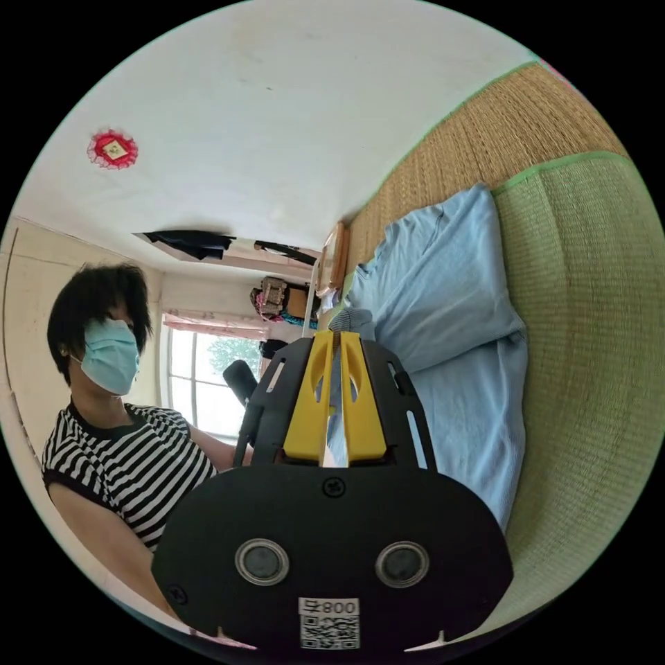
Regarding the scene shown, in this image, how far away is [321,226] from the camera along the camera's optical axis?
106.3cm

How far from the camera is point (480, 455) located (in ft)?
0.617

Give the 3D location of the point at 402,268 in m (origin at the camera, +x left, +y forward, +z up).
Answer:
(-0.168, 0.450, 0.175)

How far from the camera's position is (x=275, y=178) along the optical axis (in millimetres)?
645

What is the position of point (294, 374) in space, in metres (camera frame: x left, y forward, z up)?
(0.018, 0.086, -0.016)

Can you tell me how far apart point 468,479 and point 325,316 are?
3.647ft

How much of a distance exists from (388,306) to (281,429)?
0.461 metres

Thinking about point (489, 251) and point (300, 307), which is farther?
point (300, 307)

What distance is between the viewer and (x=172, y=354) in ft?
11.188

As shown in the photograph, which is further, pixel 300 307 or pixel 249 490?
pixel 300 307

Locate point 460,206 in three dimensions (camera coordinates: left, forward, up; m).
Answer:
(-0.218, 0.247, 0.229)

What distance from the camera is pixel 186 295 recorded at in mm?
3160

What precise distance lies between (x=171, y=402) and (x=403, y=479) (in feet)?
17.600

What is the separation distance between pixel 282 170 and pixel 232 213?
57.2cm

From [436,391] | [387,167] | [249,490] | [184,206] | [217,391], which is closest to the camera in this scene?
[249,490]

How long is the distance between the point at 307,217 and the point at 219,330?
10.587 ft

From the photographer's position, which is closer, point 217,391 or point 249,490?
point 249,490

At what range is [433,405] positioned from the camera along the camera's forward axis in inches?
11.74

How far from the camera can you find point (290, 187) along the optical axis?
706 mm

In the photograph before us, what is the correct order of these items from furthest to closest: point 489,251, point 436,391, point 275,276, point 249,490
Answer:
point 275,276, point 436,391, point 489,251, point 249,490

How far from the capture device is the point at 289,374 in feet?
0.282

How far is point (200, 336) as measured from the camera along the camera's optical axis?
352.4 centimetres

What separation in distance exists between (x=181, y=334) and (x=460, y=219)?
470.6 centimetres
